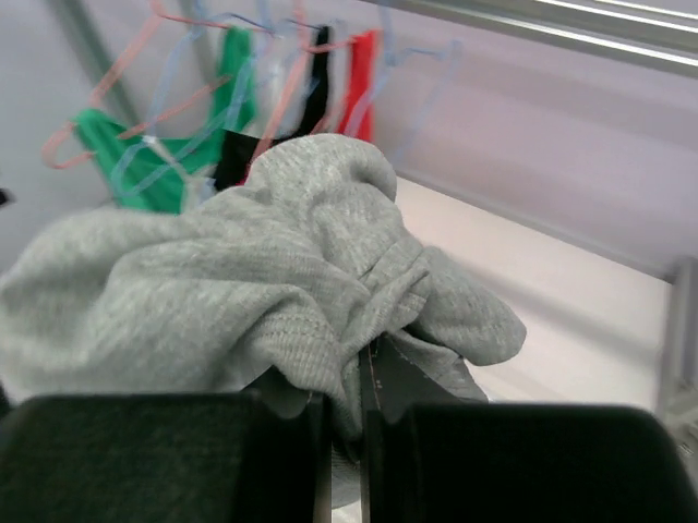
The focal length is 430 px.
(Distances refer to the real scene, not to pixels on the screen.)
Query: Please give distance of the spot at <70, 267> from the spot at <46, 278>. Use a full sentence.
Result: Measured point to point, the spot at <70, 267> and the spot at <46, 278> are 0.6 cm apart.
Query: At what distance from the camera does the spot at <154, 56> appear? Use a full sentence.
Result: Measured from the camera, the spot at <154, 56> is 88.9 cm away.
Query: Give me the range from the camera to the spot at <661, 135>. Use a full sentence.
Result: The spot at <661, 135> lies at roughly 63.1 cm from the camera.
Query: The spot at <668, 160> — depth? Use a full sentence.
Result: The depth of the spot at <668, 160> is 65.1 cm.
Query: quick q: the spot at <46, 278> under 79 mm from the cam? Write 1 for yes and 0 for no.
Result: 0
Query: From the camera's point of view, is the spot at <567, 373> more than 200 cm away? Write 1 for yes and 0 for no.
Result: 0
